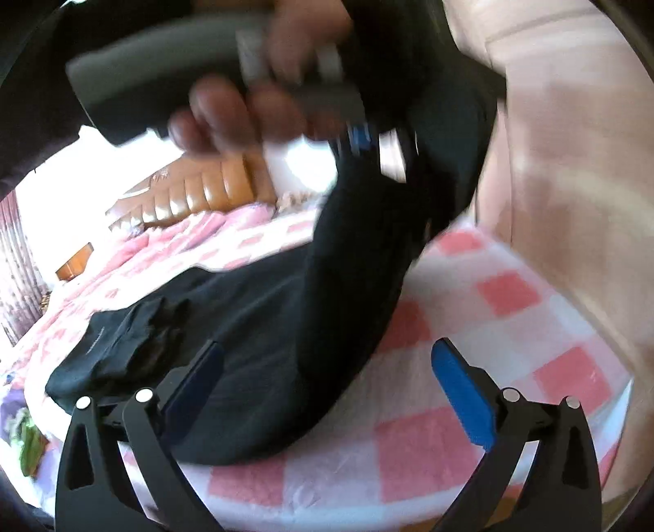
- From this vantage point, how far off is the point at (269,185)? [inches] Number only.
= 66.6
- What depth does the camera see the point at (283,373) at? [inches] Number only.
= 7.2
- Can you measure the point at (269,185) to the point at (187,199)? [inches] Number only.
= 25.5
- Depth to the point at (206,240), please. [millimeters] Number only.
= 1236
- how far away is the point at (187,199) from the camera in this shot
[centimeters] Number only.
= 163.1
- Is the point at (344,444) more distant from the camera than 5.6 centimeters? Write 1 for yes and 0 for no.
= 1
